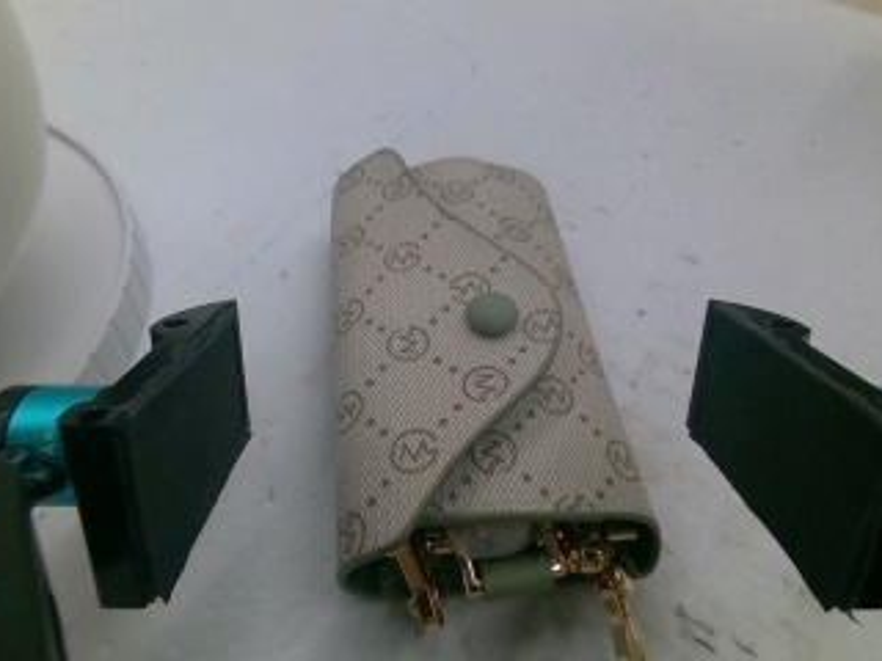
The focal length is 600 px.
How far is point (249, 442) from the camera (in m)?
0.133
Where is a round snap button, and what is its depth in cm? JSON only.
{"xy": [491, 309], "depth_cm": 11.4}
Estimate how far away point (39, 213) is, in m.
0.158
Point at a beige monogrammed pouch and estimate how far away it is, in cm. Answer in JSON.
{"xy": [494, 508], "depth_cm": 9.9}
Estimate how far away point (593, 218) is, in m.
0.197
